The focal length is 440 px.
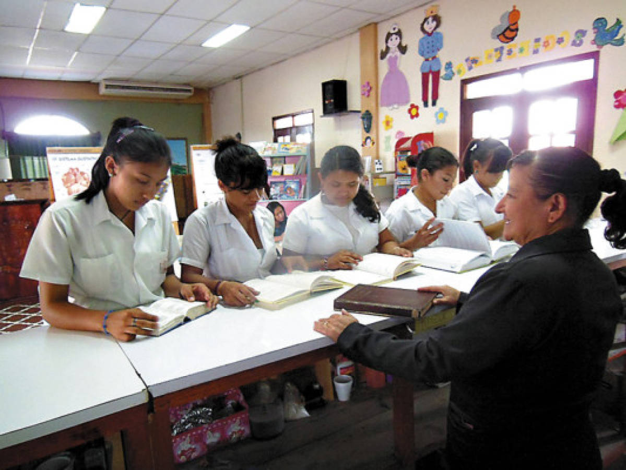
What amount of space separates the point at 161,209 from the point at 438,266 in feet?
4.02

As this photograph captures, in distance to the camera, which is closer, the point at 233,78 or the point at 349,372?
the point at 349,372

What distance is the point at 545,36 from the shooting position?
3.77m

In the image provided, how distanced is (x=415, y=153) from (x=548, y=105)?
1394 mm

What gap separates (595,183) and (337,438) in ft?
5.78

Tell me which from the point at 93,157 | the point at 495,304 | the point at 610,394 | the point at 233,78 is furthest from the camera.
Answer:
the point at 233,78

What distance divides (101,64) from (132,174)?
7.06 meters

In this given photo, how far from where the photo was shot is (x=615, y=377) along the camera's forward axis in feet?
7.50

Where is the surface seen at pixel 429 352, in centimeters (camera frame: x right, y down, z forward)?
(28, 28, 104)

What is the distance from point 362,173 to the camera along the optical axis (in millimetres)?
2180

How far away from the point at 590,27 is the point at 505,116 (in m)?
0.99

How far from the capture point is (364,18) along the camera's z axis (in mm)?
5258

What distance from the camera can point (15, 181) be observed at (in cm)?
564

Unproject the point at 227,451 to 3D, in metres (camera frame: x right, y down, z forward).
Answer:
(-0.41, 1.05, 2.14)

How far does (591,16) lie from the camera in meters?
3.45

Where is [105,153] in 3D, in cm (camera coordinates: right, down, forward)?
(-70, -28, 148)

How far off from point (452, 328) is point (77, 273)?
117cm

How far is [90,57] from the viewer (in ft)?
22.4

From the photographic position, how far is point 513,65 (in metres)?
4.05

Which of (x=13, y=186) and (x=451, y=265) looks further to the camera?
(x=13, y=186)

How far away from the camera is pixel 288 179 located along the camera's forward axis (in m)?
6.42

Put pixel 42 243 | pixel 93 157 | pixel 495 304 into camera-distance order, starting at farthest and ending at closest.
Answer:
pixel 93 157
pixel 42 243
pixel 495 304

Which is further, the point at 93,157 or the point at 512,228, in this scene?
the point at 93,157
